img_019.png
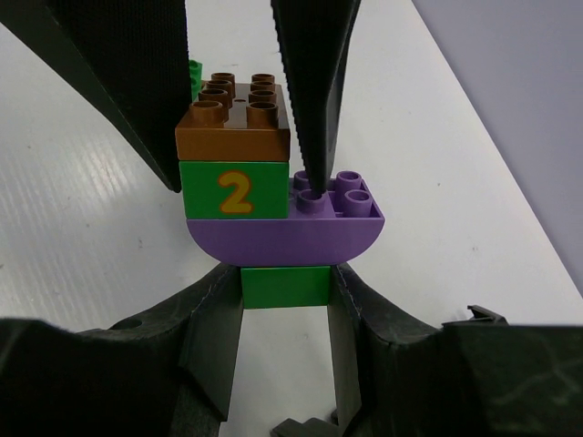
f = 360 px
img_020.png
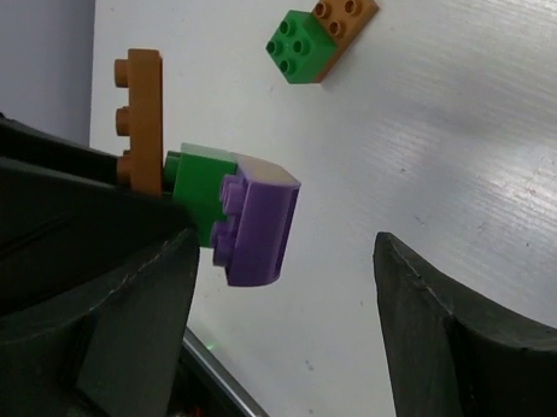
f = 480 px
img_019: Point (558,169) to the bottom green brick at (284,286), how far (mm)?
Roughly 457 mm.
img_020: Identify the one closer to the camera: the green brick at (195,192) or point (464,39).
The green brick at (195,192).
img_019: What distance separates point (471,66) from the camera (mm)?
Roughly 474 mm.
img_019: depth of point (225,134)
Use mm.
Roughly 93 mm.
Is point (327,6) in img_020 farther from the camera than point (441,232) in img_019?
No.
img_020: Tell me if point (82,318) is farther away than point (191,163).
No.
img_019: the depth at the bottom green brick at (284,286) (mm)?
Roughly 125 mm.
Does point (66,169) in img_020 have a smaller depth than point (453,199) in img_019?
Yes.
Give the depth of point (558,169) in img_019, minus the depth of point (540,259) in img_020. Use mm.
211 mm.
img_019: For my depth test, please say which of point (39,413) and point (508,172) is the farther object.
Point (508,172).
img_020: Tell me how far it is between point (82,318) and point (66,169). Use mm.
Roughly 114 mm.
